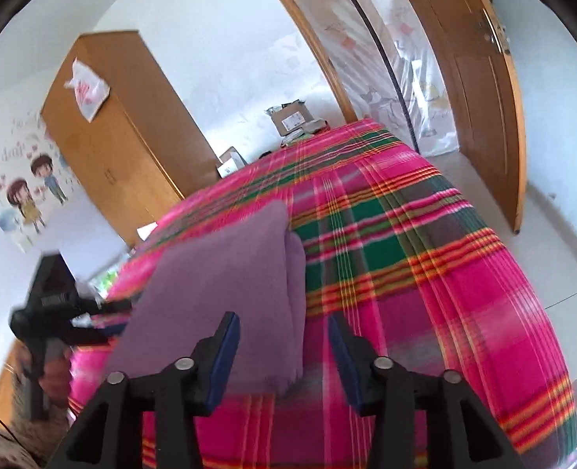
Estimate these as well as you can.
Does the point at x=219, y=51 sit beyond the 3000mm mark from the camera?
Nope
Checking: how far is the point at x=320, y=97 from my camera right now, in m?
About 1.330m
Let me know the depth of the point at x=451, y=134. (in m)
About 1.483m
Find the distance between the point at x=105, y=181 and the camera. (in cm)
About 125.2cm
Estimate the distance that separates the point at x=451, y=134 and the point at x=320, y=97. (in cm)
About 111.4cm
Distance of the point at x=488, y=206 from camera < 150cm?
Yep
